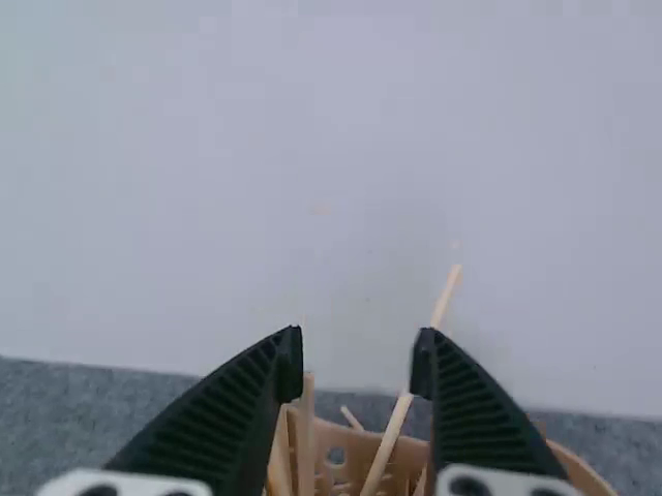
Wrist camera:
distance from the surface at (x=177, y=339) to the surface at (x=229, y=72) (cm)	26.0
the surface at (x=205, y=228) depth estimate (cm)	38.5
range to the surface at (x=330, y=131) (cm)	33.0
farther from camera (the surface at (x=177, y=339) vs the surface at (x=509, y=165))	surface at (x=177, y=339)
